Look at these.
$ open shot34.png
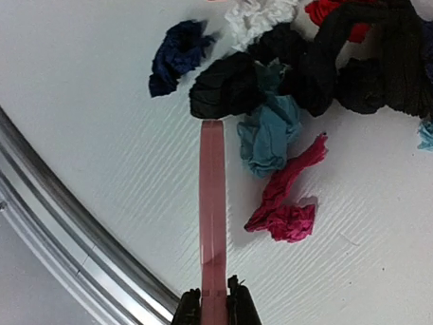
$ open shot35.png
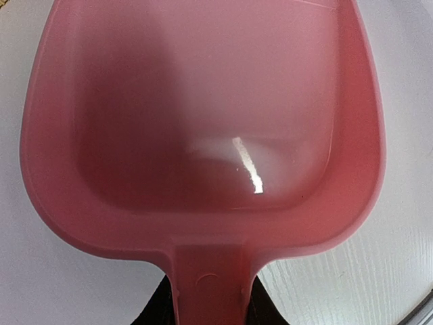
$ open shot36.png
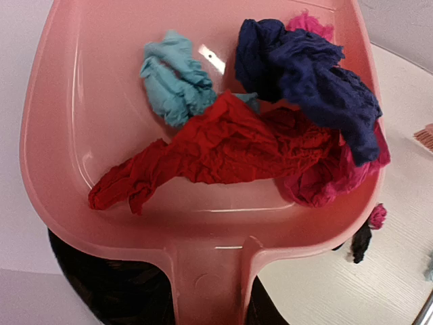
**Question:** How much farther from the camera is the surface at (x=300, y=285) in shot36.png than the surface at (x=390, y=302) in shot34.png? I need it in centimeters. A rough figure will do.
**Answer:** 15 cm.

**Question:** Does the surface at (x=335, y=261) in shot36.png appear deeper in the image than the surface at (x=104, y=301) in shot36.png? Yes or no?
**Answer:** Yes.

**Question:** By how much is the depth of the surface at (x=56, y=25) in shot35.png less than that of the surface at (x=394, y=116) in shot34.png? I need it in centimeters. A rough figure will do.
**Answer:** 10 cm.

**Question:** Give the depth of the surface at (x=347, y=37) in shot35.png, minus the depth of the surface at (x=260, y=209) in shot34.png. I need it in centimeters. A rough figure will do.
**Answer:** -12 cm.

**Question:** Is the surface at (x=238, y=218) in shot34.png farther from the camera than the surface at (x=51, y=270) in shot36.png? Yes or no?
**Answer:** No.

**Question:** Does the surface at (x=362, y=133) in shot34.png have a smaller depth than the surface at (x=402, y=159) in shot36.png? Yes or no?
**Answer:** Yes.

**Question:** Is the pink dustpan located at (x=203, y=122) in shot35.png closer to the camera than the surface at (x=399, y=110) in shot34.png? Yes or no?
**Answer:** Yes.

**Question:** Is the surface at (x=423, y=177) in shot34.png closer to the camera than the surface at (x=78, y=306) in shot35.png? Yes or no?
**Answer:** No.

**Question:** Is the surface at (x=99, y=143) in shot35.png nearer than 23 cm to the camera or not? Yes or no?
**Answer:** Yes.

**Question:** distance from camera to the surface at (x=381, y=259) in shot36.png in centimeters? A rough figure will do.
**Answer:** Around 34 cm.

